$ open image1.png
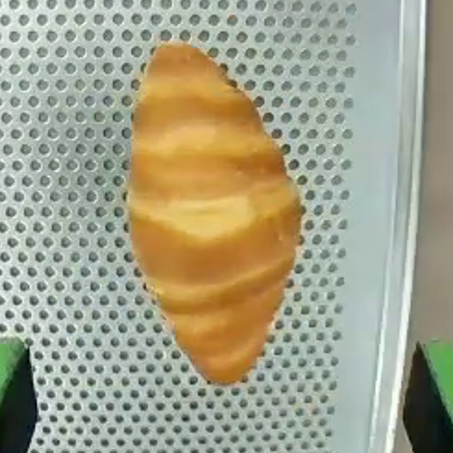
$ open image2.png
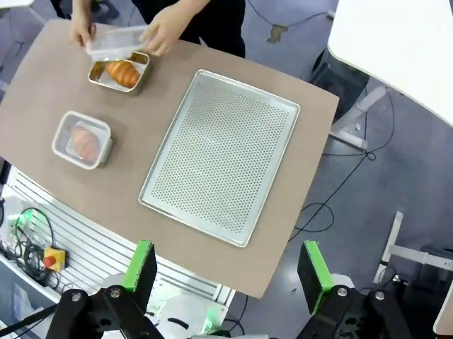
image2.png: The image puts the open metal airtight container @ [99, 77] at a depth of 70.6 cm.
